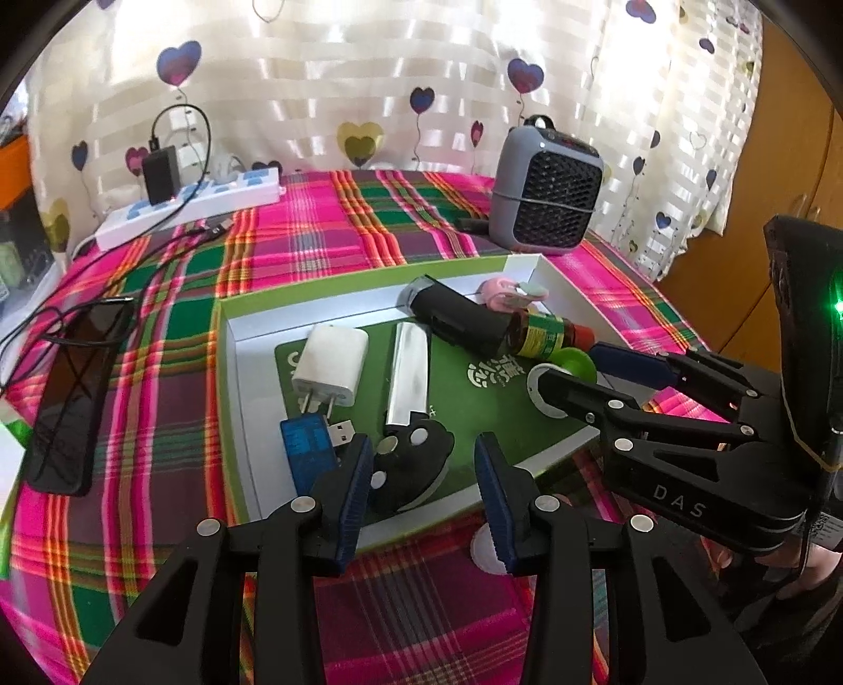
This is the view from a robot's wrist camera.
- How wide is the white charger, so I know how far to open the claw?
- 3.3 centimetres
